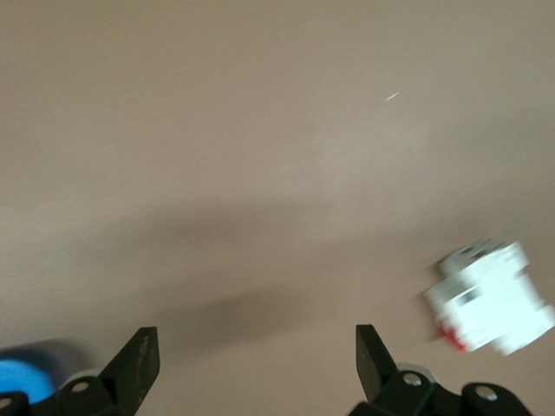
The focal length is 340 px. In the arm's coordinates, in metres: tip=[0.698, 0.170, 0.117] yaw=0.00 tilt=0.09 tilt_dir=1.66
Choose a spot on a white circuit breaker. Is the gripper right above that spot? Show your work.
White circuit breaker: pixel (486, 301)
Where the gripper would land: (266, 276)
Offset right in the picture: about 0.168 m
Offset up in the picture: about -0.015 m
Picture right, in the arm's axes = (cos(yaw), sin(yaw)) = (cos(0.00), sin(0.00)) = (1.000, 0.000)
Picture up, in the arm's axes = (-sin(yaw), cos(yaw)) = (0.000, 1.000)
Move = offset right * picture right + offset up * picture up = 0.168 * (1.000, 0.000) + (-0.015) * (0.000, 1.000) = (0.168, -0.015) m
Target = tip + move = (0.698, 0.170) + (0.168, -0.015) = (0.866, 0.155) m
Length of the move = sqrt(0.168^2 + (-0.015)^2) = 0.169 m
Lined up (within 0.02 m)? 0.169 >= 0.02, so no
